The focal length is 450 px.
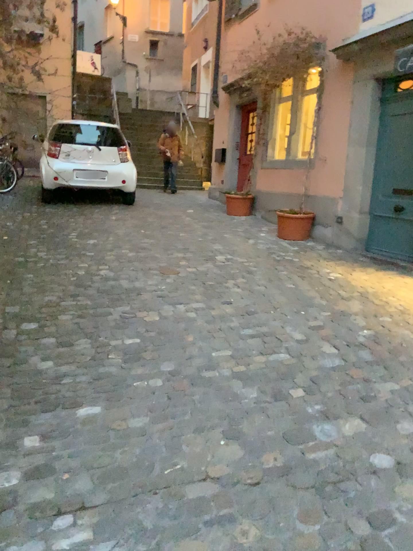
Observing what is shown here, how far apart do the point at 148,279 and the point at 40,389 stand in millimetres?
1886

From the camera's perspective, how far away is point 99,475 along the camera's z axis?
1.74 metres

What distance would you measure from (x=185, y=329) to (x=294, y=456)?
54.8 inches

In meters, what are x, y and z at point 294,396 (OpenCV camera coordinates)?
(0.46, 0.66, 2.35)

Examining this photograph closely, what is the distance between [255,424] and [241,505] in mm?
516

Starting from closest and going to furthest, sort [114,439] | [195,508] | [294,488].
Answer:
[195,508]
[294,488]
[114,439]

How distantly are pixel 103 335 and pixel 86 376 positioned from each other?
518 mm

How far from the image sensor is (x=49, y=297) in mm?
3586

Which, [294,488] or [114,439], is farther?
[114,439]

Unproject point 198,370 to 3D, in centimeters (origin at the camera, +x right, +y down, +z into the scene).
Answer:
(-4, 57, 259)

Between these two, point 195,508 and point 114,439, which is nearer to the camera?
point 195,508

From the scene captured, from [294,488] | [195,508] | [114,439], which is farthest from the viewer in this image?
[114,439]

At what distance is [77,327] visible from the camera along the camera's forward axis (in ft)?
10.1

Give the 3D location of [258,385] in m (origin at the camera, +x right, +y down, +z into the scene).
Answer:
(0.28, 0.62, 2.45)

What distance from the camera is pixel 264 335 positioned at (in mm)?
3080

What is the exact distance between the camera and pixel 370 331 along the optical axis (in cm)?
320

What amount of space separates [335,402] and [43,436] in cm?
141

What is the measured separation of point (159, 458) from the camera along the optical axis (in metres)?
1.85

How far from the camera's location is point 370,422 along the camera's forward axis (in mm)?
2158

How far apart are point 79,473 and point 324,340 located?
1850 millimetres

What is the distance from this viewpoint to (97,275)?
4.16m

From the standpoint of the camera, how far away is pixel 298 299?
3.80m
